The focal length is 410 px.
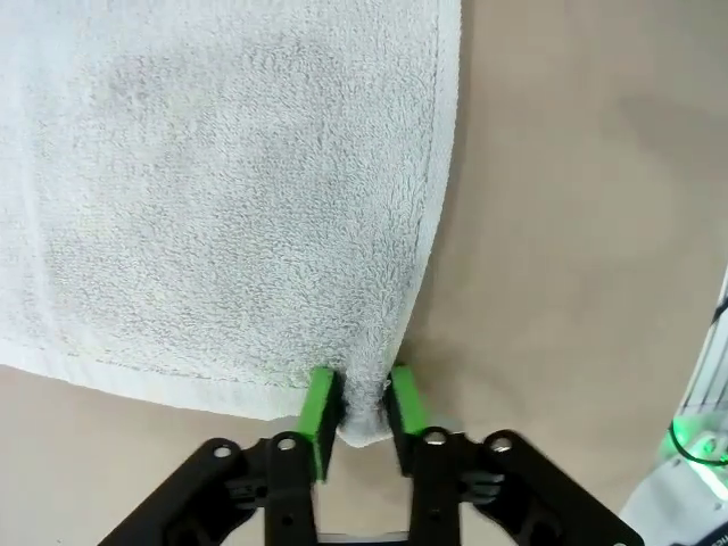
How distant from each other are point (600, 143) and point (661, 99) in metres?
0.035

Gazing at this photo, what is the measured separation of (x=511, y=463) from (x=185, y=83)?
152mm

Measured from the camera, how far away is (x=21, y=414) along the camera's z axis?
0.180 meters

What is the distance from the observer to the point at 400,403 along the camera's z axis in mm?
126

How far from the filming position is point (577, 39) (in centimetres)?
11.0

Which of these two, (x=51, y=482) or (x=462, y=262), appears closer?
(x=462, y=262)

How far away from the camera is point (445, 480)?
0.089 m

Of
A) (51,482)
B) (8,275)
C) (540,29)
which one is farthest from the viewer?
(51,482)

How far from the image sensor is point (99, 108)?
12.3 centimetres

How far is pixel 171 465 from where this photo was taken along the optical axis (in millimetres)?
180

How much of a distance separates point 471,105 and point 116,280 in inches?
5.79

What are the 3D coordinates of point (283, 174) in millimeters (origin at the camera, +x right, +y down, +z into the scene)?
(-26, -35, 131)

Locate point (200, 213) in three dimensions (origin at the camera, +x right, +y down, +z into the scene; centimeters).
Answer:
(-5.7, -2.4, 13.6)

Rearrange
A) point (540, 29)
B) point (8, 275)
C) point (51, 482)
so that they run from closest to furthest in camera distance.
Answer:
point (540, 29) → point (8, 275) → point (51, 482)

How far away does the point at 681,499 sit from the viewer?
0.918 feet

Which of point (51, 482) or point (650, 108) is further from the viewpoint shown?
point (51, 482)

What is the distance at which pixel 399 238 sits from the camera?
13.7cm

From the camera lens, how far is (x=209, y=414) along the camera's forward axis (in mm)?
166

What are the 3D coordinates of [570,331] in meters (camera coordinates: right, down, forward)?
(0.081, 0.020, 0.146)

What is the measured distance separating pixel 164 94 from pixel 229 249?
0.061 meters

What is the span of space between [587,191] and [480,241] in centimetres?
4.4

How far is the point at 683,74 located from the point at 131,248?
22.5cm

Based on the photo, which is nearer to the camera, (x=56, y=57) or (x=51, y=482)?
(x=56, y=57)
